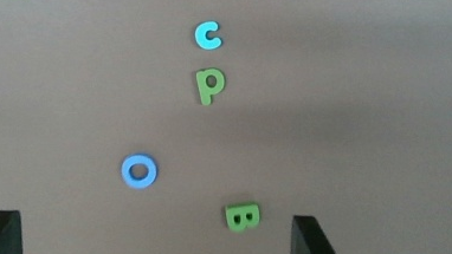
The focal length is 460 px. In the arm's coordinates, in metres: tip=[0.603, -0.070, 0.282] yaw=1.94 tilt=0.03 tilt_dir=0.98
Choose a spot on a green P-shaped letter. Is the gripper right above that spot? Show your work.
Green P-shaped letter: at (210, 79)
Spot straight below the gripper: (170, 98)
Gap right in the picture: about 0.038 m
Gap up in the picture: about 0.017 m
Picture right, in the arm's axes = (cos(yaw), sin(yaw)) = (cos(1.94), sin(1.94)) = (-0.361, 0.933)
Picture up, in the arm's axes = (-sin(yaw), cos(yaw)) = (-0.933, -0.361)
Move = gap right * picture right + gap up * picture up = 0.038 * (-0.361, 0.933) + 0.017 * (-0.933, -0.361) = (-0.030, 0.029) m
Target = tip + move = (0.603, -0.070) + (-0.030, 0.029) = (0.573, -0.041) m
Length of the move = sqrt((-0.030)^2 + 0.029^2) = 0.042 m
Lined up (within 0.02 m)? 0.042 >= 0.02, so no
